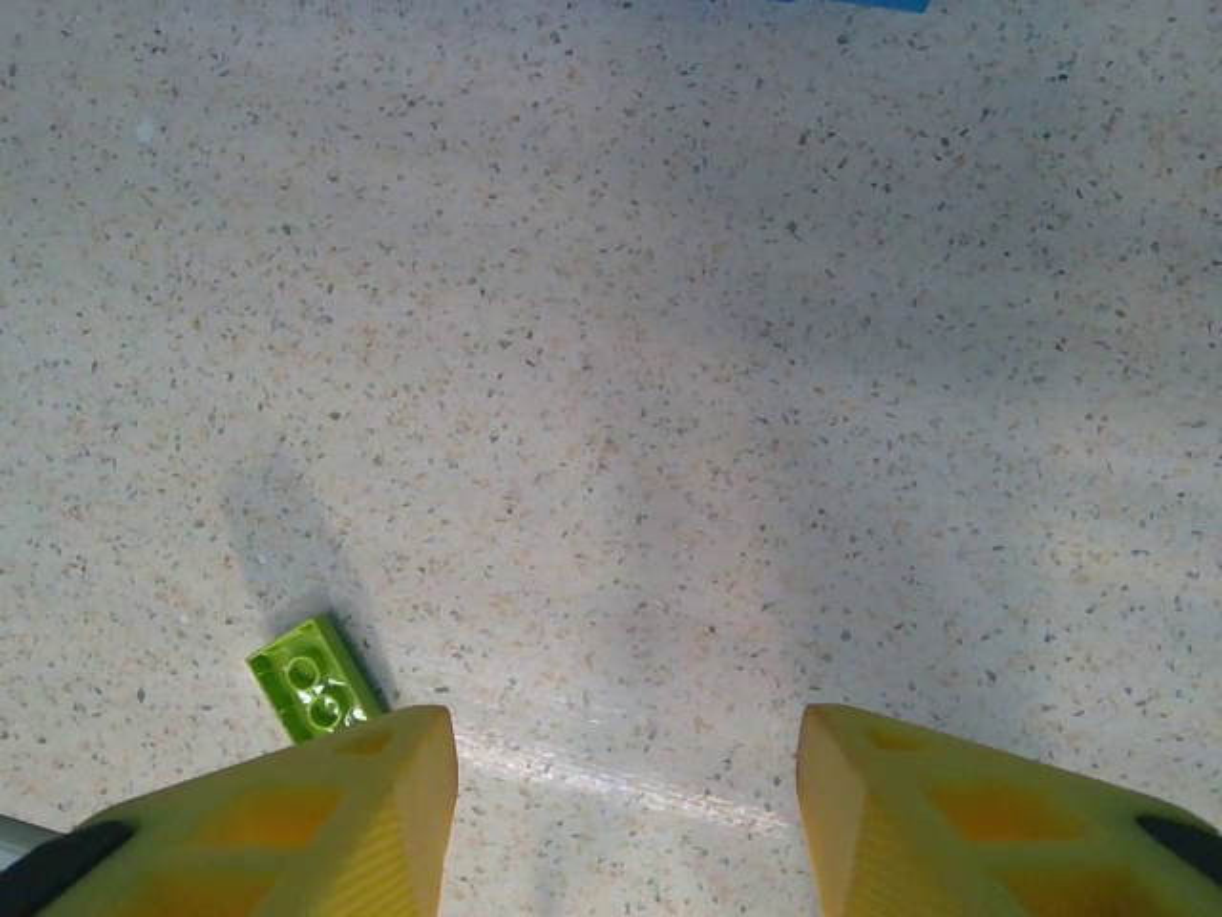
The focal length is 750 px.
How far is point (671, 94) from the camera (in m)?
0.267
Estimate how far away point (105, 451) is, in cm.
29.5
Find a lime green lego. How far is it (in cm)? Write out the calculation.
Pixel: (308, 673)
Endpoints: (274, 708), (353, 661)
Span in pixels = sqrt((353 - 274)**2 + (708 - 661)**2) = 92 px
True span ~ 3.5 cm
Distance = focal length * true span / span in pixels = 750 * 3.5 / 92 = 28.5 cm
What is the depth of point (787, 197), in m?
0.262
